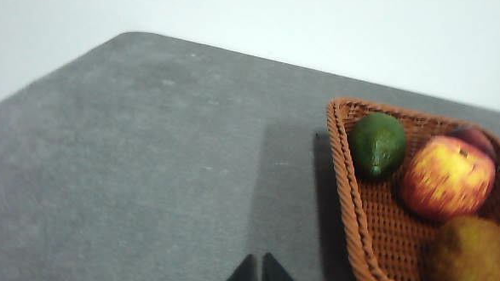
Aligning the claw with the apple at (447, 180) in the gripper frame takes 0.151m right and 0.046m down.
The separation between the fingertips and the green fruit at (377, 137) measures 0.275m.
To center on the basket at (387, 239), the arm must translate right.
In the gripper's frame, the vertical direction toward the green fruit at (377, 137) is down.
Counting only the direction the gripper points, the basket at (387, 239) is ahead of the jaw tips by 0.174m.
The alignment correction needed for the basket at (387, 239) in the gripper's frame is 0.103m right and 0.092m down.
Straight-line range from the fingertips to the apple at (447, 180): 0.245m.
